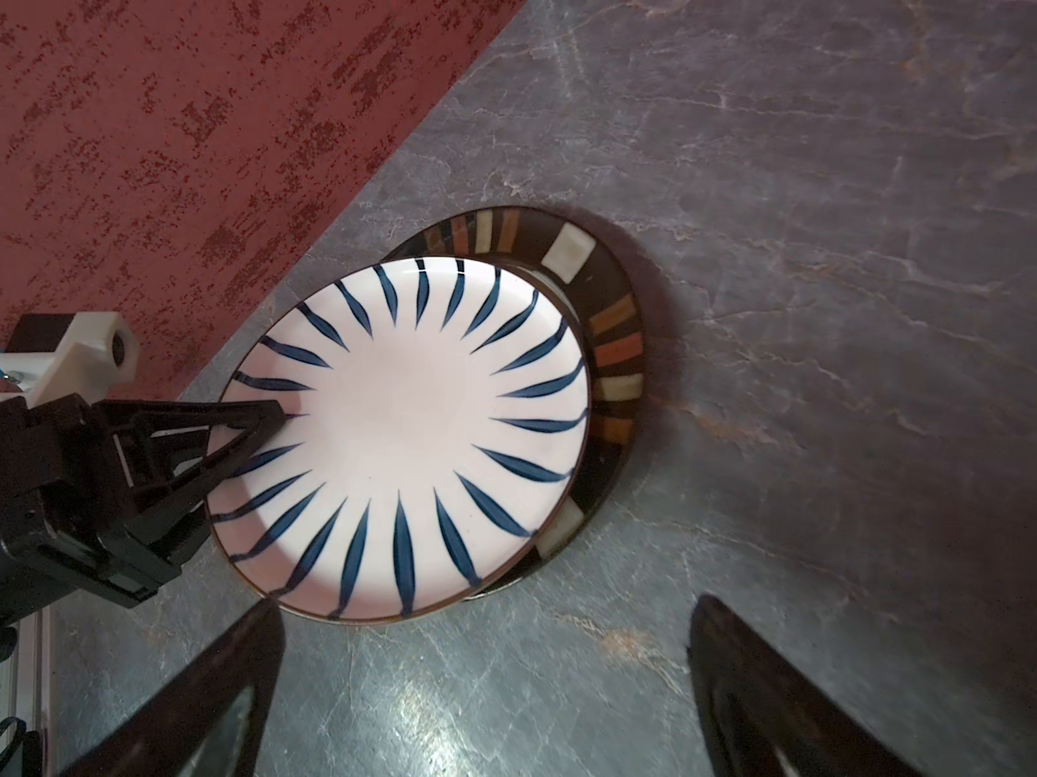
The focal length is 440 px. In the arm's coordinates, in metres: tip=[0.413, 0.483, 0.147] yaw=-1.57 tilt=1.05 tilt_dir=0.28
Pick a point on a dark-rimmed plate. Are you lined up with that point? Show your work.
Dark-rimmed plate: pixel (617, 322)
Where the gripper would land, going straight down: (600, 634)
Gap right in the image ≈ 0.034 m
Gap up in the image ≈ 0.128 m
Image right, in the arm's axes = (cos(yaw), sin(yaw)) = (cos(-1.57), sin(-1.57)) = (0.001, -1.000)
Image up, in the arm's axes = (-sin(yaw), cos(yaw)) = (1.000, 0.001)
Move = gap right · image right + gap up · image up = 0.034 · (0.001, -1.000) + 0.128 · (1.000, 0.001) = (0.128, -0.034) m
New position = tip + move = (0.413, 0.483) + (0.128, -0.034) = (0.541, 0.449) m
Distance to move = √(0.128² + (-0.034)²) = 0.132 m
Lined up (within 0.02 m)? 0.132 ≥ 0.02, so no
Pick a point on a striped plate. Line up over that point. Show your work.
Striped plate: pixel (402, 438)
Where the gripper would land, going straight down: (600, 634)
Gap right in the image ≈ -0.088 m
Gap up in the image ≈ 0.090 m
Image right, in the arm's axes = (cos(yaw), sin(yaw)) = (cos(-1.57), sin(-1.57)) = (0.001, -1.000)
Image up, in the arm's axes = (-sin(yaw), cos(yaw)) = (1.000, 0.001)
Move = gap right · image right + gap up · image up = -0.088 · (0.001, -1.000) + 0.090 · (1.000, 0.001) = (0.090, 0.088) m
New position = tip + move = (0.413, 0.483) + (0.090, 0.088) = (0.503, 0.571) m
Distance to move = √(0.090² + 0.088²) = 0.126 m
Lined up to begin with (within 0.02 m)? 0.126 ≥ 0.02, so no
